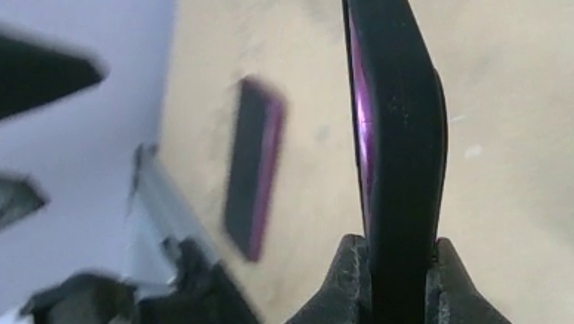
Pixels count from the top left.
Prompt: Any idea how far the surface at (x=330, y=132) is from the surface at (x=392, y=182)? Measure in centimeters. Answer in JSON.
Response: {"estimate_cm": 34.6}

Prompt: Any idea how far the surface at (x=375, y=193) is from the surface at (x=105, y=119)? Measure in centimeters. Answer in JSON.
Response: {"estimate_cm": 72.3}

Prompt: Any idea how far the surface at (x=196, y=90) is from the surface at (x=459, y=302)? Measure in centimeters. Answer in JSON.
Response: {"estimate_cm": 59.4}

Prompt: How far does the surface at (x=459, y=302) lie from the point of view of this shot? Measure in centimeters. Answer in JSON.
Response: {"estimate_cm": 9.7}

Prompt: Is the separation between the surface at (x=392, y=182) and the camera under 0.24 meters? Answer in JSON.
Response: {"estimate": true}

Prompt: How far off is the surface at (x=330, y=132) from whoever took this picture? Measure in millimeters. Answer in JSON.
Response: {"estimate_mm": 443}

